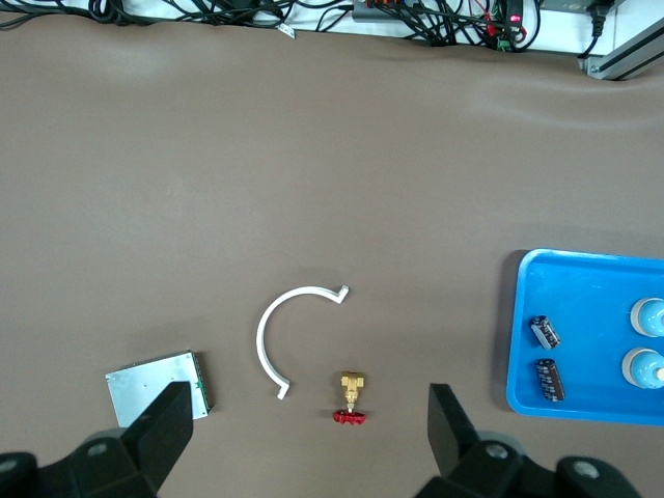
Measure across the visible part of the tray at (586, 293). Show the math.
Physical span ≈ 26.3 cm
Opposite edges: (584, 419), (596, 254)
Span in the image = √((596 - 584)² + (419 - 254)²) = 165 px
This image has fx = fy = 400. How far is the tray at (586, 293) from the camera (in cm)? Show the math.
Distance from the camera = focal length · physical span / span in the image = 400 · 26.3 / 165 = 63.8 cm
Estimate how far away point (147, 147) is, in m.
0.62
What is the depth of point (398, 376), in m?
0.64
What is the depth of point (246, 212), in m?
0.63
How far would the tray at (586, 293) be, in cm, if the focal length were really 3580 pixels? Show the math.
Distance from the camera = focal length · physical span / span in the image = 3580 · 26.3 / 165 = 570.6 cm
